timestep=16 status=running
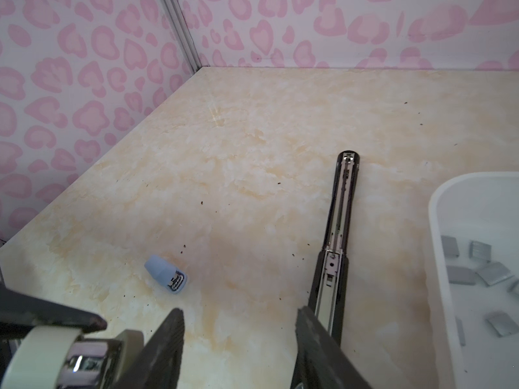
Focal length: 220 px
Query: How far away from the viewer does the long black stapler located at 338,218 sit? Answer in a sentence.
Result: In camera coordinates, the long black stapler located at 338,218 has a depth of 0.260 m.
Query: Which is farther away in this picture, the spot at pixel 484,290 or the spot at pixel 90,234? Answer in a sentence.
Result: Between the spot at pixel 90,234 and the spot at pixel 484,290, the one that lies farther from the camera is the spot at pixel 90,234.
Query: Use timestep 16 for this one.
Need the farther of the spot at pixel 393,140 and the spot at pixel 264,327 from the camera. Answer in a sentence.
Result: Of the pair the spot at pixel 393,140 and the spot at pixel 264,327, the one farther out is the spot at pixel 393,140.
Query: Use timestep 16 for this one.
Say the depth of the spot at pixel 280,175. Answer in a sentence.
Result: The camera depth at the spot at pixel 280,175 is 0.355 m.
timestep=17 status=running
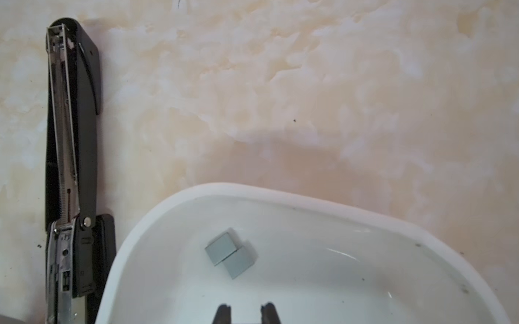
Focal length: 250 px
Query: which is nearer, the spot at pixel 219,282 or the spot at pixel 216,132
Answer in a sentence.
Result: In this photo, of the spot at pixel 219,282 and the spot at pixel 216,132, the one closer to the camera is the spot at pixel 219,282.
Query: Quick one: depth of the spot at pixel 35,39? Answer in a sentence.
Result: The photo places the spot at pixel 35,39 at a depth of 0.208 m.
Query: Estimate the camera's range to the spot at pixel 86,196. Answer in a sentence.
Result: The camera is separated from the spot at pixel 86,196 by 0.154 m.
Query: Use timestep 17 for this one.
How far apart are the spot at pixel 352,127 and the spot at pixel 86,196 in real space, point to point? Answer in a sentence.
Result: A straight line from the spot at pixel 352,127 to the spot at pixel 86,196 would be 0.187 m long.
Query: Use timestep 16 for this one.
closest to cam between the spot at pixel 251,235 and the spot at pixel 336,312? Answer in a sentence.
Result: Between the spot at pixel 251,235 and the spot at pixel 336,312, the lens is nearest to the spot at pixel 336,312.
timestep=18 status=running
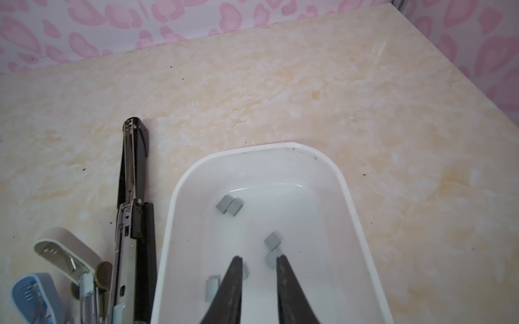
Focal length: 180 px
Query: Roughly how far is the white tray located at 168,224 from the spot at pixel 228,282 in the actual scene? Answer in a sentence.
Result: The straight-line distance between the white tray located at 168,224 and the spot at pixel 228,282 is 0.113 m.
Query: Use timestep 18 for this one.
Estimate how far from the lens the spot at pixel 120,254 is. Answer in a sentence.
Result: The estimated depth of the spot at pixel 120,254 from the camera is 0.191 m.
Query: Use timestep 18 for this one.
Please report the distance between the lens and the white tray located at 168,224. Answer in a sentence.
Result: Measured from the camera, the white tray located at 168,224 is 0.164 m away.
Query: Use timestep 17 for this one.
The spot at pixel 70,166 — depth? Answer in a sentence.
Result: The spot at pixel 70,166 sits 0.154 m from the camera.
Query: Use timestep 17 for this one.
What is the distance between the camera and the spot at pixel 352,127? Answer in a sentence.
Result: The spot at pixel 352,127 lies at roughly 0.182 m from the camera.
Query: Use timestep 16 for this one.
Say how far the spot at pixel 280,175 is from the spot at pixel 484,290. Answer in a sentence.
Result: Measured point to point, the spot at pixel 280,175 and the spot at pixel 484,290 are 0.245 m apart.
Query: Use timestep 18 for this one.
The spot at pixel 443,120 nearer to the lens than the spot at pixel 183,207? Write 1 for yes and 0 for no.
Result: 0
